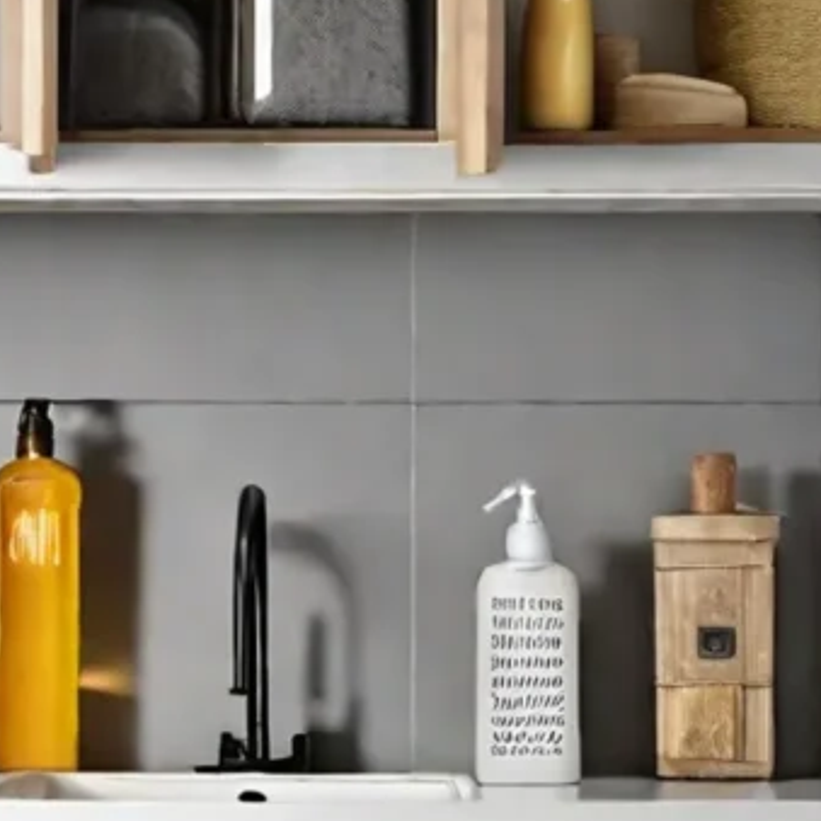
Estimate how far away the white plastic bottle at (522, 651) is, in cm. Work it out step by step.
Opposite edges: (527, 482), (527, 786)
Actual size ≈ 31.4 cm
Size in pixels = 786 − 482 = 304 px
Focal length ≈ 2590 px
Depth = focal length × actual size / size in pixels = 2590 × 31.4 / 304 = 267.5 cm
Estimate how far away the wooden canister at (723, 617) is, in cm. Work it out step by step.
Opposite edges: (715, 454), (715, 781)
Actual size ≈ 34.2 cm
Size in pixels = 781 − 454 = 327 px
Depth = focal length × actual size / size in pixels = 2590 × 34.2 / 327 = 270.9 cm
